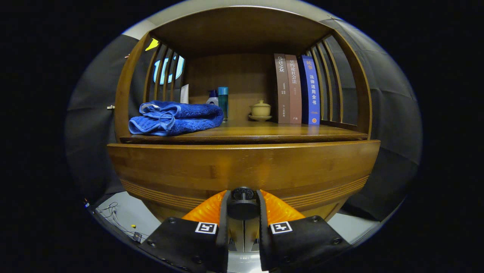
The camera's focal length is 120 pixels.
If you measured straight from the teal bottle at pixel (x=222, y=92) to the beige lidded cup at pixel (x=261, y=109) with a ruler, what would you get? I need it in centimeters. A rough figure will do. Around 14 cm.
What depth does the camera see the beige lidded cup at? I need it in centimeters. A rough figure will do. Somewhere near 38 cm.
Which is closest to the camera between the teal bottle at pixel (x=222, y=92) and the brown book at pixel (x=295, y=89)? The brown book, by the look of it.
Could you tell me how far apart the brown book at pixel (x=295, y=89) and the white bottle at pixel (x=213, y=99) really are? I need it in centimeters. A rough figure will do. Around 28 cm, point to point.
